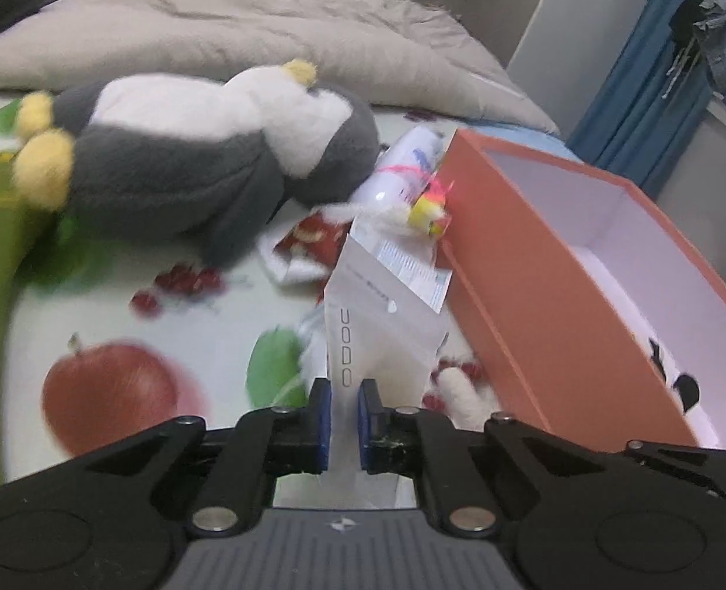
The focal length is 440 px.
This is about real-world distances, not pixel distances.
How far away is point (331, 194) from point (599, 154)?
236.8 cm

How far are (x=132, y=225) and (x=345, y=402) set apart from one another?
190 mm

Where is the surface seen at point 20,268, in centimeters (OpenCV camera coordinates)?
(-24.9, -1.9, 24.7)

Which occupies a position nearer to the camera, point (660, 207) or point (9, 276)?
point (9, 276)

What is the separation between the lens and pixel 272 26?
21.66 inches

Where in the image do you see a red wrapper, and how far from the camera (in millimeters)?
[311, 237], 328 millimeters

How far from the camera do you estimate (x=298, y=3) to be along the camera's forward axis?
75.9 cm

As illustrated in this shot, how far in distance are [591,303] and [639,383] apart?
0.060 metres

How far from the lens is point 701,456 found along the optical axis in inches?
5.63

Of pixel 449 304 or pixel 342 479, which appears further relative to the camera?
pixel 449 304

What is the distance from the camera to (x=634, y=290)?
498 mm

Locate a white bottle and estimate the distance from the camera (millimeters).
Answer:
(410, 167), 410 millimeters

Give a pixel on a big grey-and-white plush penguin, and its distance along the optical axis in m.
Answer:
(206, 161), 0.267 m

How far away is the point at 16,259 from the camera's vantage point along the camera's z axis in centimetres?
22.2

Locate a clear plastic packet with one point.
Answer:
(378, 324)

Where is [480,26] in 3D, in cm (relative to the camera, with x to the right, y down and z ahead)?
(59.6, -132.9, 183.2)

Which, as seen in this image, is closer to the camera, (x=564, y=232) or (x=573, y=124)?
(x=564, y=232)

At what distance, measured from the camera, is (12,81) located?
0.359 meters

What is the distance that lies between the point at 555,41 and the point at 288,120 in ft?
6.504

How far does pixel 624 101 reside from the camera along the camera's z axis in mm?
1932

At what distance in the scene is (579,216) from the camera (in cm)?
50.7
